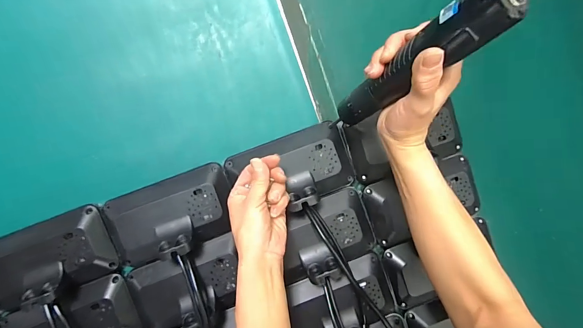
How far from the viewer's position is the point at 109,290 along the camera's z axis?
39.9cm

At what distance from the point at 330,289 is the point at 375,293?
0.061 metres

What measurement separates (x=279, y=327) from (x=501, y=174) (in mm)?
438

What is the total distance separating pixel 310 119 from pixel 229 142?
0.115 m

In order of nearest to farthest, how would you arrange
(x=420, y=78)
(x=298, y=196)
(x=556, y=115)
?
(x=420, y=78) < (x=298, y=196) < (x=556, y=115)

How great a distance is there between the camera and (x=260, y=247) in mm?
333

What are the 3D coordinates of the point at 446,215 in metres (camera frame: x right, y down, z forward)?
(0.151, 0.050, 0.306)

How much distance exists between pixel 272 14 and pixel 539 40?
1.319 ft

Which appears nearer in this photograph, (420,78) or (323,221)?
(420,78)

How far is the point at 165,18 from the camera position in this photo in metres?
0.409

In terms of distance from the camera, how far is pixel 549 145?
0.484m

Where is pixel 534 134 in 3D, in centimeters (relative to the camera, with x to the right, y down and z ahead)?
(38.0, -4.5, 49.1)

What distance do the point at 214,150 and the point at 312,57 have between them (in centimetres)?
18.4

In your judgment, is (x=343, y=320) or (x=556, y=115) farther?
(x=556, y=115)

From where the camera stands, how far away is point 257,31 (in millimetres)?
423

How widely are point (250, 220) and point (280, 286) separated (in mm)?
80

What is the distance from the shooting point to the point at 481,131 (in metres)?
0.527

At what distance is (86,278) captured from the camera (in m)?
0.397

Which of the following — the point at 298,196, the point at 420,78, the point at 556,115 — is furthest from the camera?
the point at 556,115

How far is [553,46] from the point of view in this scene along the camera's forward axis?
470 millimetres

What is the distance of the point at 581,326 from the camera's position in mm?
487

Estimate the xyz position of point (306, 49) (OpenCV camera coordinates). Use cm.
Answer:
(2.1, -15.8, 43.1)

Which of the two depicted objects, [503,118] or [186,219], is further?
[503,118]
